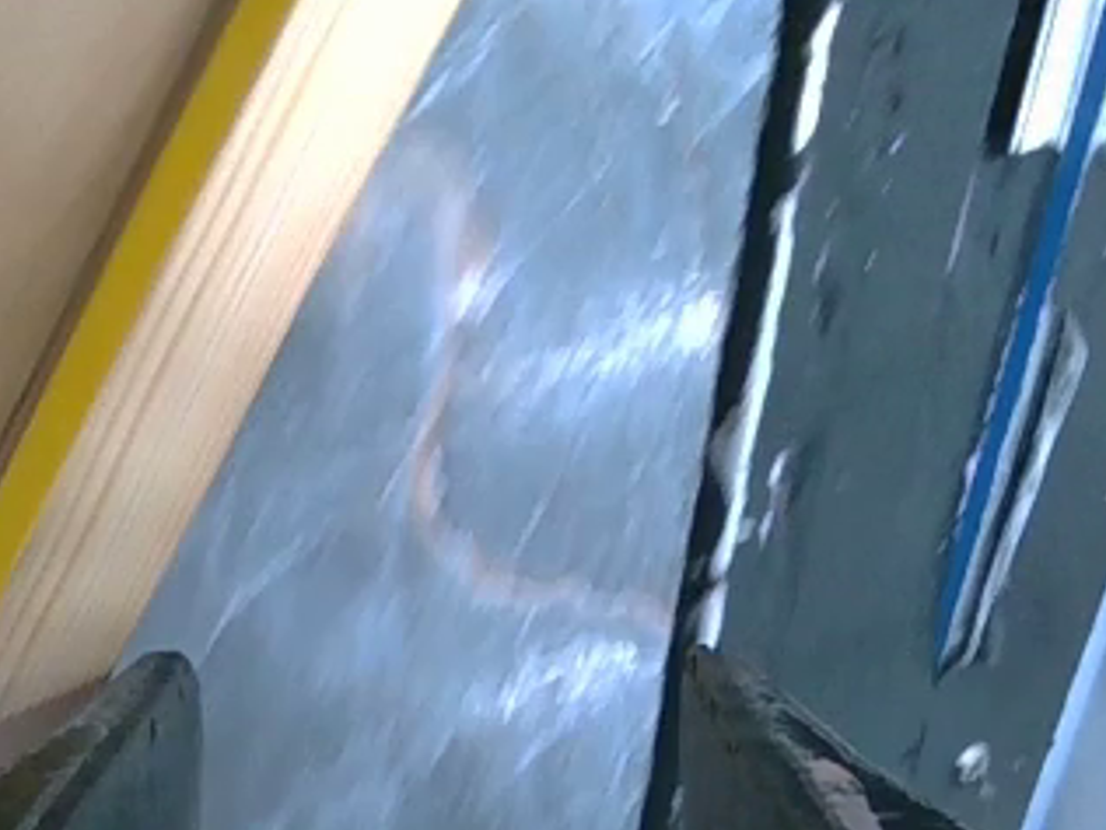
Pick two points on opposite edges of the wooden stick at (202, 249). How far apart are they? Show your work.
True size ≈ 1.8 cm
Edges: (132, 213), (300, 300)
Size in the image = sqrt((300 - 132)^2 + (300 - 213)^2) = 189 px
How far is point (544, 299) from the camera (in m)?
0.178
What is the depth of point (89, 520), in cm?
14.6
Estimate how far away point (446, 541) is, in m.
0.188
